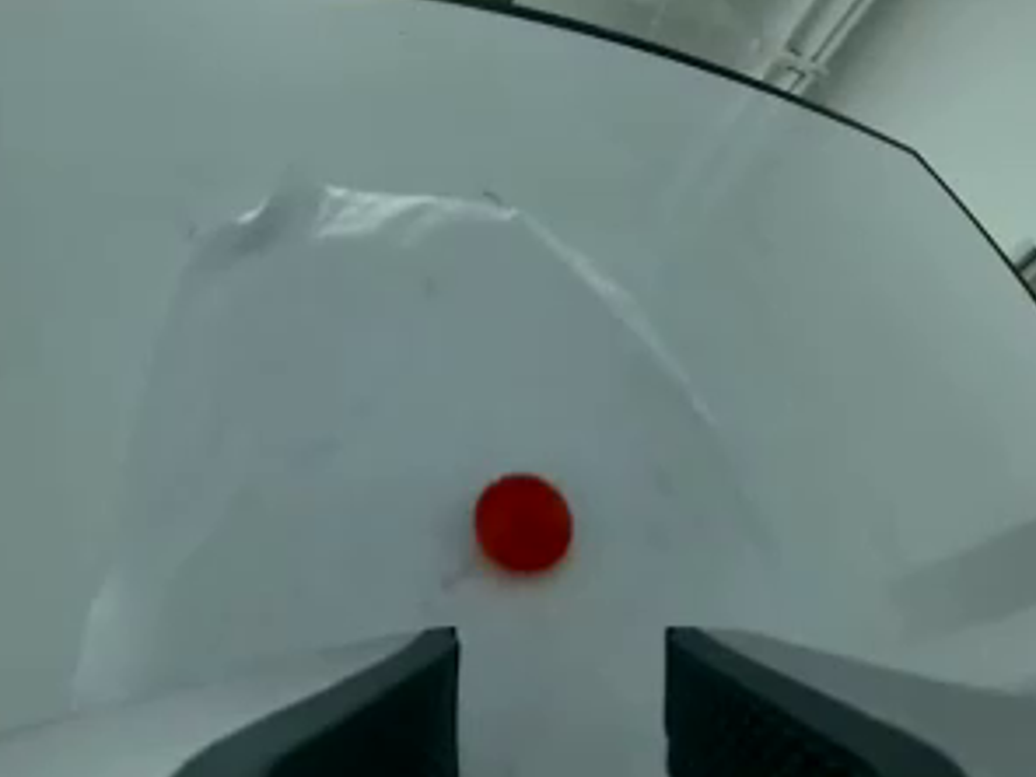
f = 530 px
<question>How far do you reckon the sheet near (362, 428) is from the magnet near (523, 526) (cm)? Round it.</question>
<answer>6 centimeters</answer>
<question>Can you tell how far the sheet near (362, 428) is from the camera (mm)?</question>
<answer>151 millimeters</answer>
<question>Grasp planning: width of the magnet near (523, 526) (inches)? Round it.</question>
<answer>1 inch</answer>
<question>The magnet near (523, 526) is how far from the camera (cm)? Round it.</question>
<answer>15 centimeters</answer>
